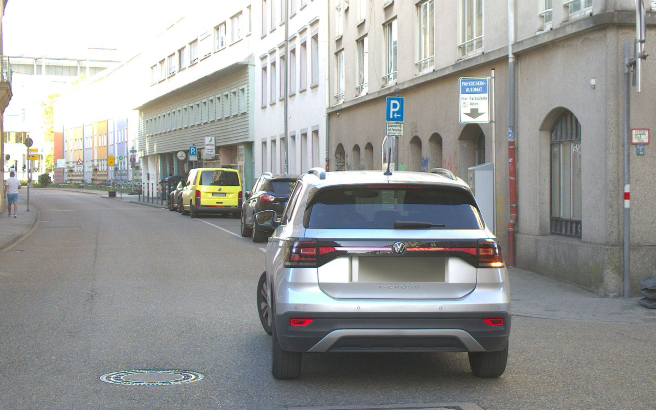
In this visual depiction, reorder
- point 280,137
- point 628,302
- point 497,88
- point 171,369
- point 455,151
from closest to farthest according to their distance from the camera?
point 171,369 < point 628,302 < point 497,88 < point 455,151 < point 280,137

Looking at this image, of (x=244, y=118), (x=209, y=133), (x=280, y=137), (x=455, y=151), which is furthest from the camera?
(x=209, y=133)

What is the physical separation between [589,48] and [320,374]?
896cm

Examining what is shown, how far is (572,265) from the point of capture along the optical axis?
55.2 feet

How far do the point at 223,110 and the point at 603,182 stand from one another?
1802 inches

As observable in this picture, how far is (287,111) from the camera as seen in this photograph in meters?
46.4

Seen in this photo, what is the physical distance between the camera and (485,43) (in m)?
21.3

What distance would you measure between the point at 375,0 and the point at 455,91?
8.71 metres

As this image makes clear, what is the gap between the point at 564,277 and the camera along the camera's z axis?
17134mm

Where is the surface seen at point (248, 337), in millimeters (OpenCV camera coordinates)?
(-769, 1269, 11324)

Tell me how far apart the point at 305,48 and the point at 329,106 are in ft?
17.0

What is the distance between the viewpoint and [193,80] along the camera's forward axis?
230 feet

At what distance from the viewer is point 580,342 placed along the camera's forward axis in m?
11.2

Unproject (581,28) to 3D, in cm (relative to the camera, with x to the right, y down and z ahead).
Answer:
(349, -241, 1620)

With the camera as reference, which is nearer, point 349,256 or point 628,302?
point 349,256

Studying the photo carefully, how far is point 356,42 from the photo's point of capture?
33.6m

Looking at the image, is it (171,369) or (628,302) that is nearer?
(171,369)

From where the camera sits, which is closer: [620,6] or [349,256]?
[349,256]

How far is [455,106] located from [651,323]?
10.4 meters

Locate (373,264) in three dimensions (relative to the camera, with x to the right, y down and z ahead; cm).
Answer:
(31, 40, 803)

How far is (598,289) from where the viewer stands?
1591cm

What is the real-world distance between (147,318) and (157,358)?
2834 mm

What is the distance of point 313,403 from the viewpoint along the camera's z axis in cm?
796
